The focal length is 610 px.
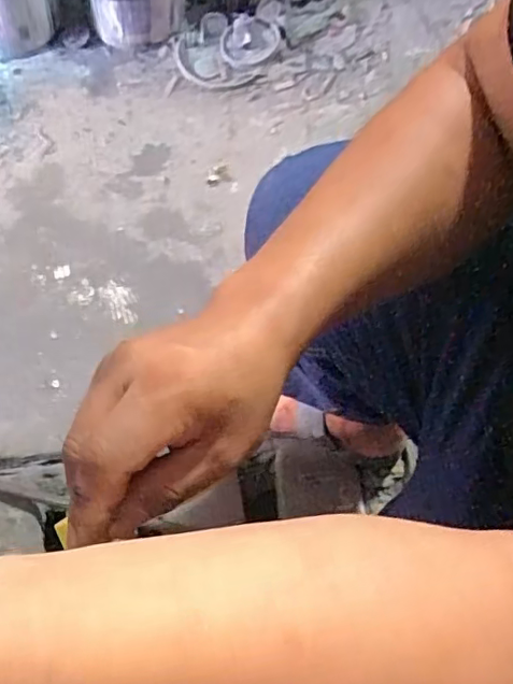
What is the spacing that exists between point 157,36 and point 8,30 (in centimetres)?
24.9

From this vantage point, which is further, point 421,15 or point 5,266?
point 421,15

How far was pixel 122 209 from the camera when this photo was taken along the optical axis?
97.4 centimetres

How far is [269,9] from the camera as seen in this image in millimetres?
1164

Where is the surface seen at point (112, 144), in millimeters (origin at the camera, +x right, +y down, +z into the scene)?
(-240, -313, 1035)

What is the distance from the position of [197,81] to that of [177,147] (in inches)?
5.75

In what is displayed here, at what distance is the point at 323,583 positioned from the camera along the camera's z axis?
0.196m

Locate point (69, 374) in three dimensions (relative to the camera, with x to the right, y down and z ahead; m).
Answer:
(-0.264, 0.047, 0.835)

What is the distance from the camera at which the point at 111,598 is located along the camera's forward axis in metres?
0.159

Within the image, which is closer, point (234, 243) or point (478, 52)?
point (478, 52)

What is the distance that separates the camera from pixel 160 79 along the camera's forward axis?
43.72 inches

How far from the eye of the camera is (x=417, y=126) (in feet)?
1.234

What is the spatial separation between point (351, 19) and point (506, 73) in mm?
945

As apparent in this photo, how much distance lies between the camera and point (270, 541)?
206 millimetres

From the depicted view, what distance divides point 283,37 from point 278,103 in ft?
0.425

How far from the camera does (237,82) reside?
44.23 inches

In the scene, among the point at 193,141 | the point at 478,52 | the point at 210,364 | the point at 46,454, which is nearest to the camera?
the point at 210,364

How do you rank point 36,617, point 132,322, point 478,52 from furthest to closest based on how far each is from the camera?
point 132,322
point 478,52
point 36,617

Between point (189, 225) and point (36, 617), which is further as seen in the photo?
point (189, 225)

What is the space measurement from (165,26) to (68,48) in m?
0.170

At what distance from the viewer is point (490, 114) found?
0.363 meters

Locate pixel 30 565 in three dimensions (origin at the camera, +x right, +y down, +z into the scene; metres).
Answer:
(-0.064, 0.063, 0.158)

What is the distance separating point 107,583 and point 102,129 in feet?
3.280
